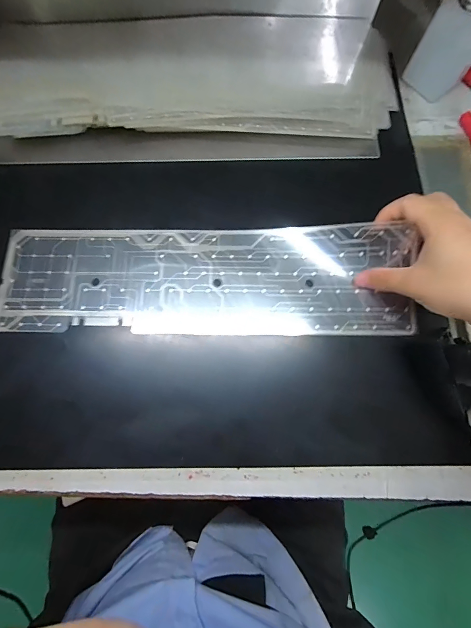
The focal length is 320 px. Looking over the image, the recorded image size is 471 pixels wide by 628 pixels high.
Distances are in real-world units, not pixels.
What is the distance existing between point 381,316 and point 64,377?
315 millimetres

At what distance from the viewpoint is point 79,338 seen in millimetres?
310

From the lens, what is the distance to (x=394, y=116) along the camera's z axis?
374 mm

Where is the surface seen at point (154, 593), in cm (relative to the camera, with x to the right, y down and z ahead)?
(-8.1, 27.9, 31.8)

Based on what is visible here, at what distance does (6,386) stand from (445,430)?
0.412 metres

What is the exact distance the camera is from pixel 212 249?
33.3 centimetres

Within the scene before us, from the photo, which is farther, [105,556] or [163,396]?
[105,556]

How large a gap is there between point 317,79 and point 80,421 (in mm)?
485

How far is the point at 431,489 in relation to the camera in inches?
11.11

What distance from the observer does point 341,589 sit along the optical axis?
0.440 metres

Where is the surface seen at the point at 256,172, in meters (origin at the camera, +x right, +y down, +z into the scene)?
(0.025, -0.165, 0.372)

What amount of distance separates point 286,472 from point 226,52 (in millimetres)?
500

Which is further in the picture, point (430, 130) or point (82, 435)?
point (430, 130)

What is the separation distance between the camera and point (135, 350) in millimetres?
310

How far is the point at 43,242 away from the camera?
13.24 inches

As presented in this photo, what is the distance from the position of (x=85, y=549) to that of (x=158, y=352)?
0.342 m

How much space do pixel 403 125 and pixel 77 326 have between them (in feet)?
1.405

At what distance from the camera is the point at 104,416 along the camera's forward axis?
0.974 ft

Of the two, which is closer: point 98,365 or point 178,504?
point 98,365

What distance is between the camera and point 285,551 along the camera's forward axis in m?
0.427

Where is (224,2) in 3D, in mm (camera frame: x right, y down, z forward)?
(-13, -354, 361)

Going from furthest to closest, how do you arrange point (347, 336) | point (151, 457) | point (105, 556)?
point (105, 556), point (347, 336), point (151, 457)

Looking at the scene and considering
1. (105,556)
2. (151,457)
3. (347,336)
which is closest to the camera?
(151,457)
